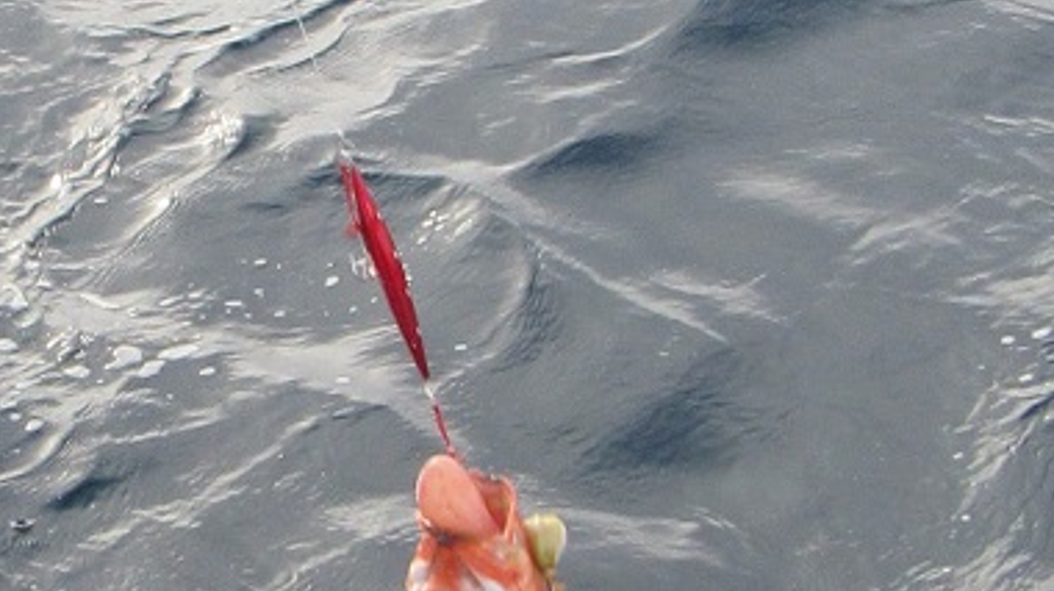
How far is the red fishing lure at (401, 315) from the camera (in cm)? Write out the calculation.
Opposite edges: (340, 166), (455, 449)
Real size ≈ 22.7 cm
Size in pixels = √((455 - 340)² + (449 - 166)²) = 305 px
Focal length ≈ 2960 px
Distance = focal length × real size / size in pixels = 2960 × 22.7 / 305 = 220.3 cm
